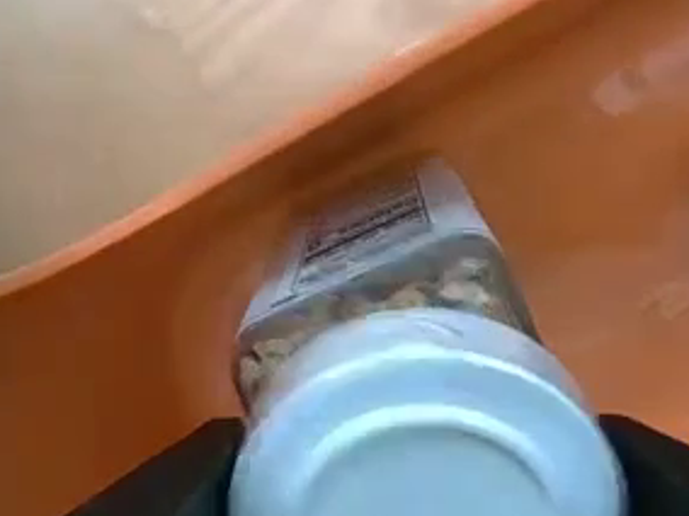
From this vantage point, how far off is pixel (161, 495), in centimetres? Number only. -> 7.6
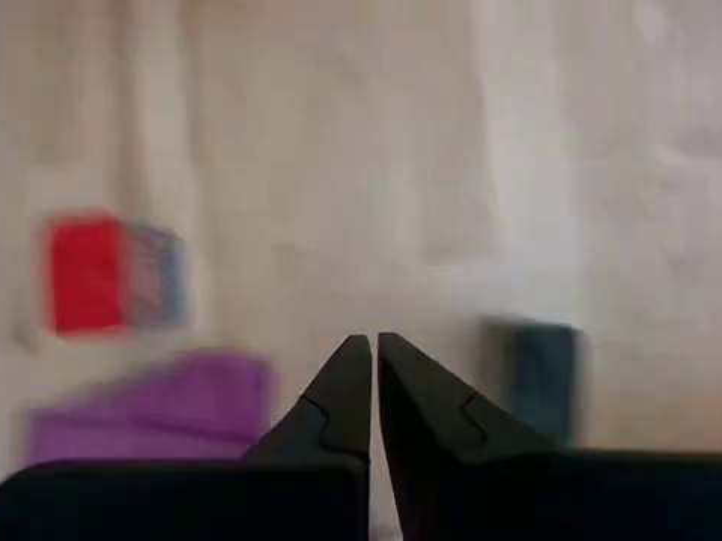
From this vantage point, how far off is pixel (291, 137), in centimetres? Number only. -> 32.1
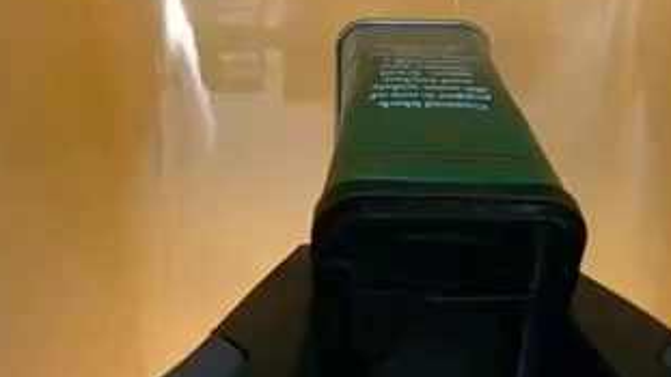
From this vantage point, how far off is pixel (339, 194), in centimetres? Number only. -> 7.4
